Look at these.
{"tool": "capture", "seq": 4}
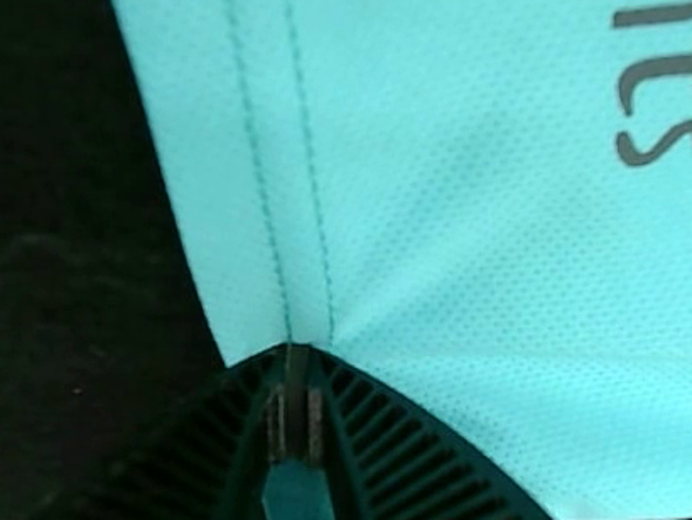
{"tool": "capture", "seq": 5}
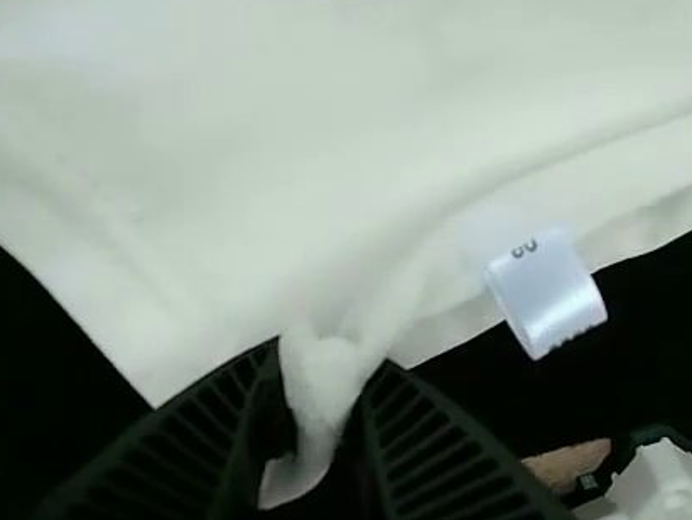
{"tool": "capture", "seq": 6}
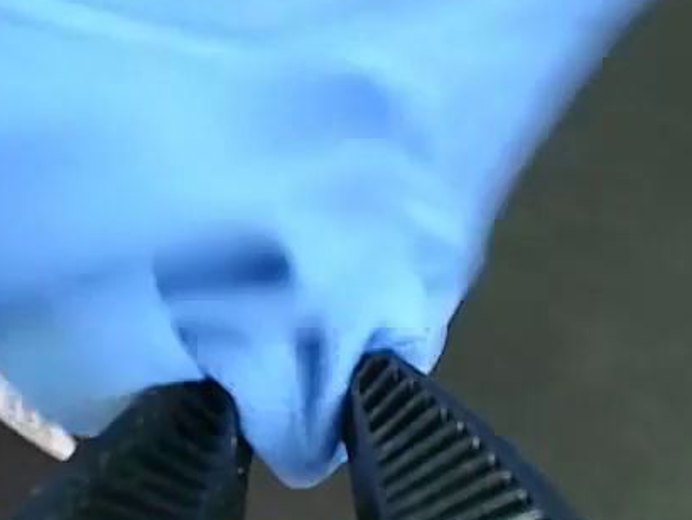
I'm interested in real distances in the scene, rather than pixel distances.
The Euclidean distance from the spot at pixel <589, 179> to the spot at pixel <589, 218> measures 1.0 cm.
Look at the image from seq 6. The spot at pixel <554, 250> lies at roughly 18.2 cm from the camera.
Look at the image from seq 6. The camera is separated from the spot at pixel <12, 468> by 21.5 cm.
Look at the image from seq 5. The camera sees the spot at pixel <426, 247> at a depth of 15.0 cm.
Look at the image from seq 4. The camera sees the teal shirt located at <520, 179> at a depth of 10.9 cm.
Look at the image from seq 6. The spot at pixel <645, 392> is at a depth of 20.6 cm.
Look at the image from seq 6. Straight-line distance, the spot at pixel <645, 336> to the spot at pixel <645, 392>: 1.9 cm.
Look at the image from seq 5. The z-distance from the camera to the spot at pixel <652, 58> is 14.7 cm.
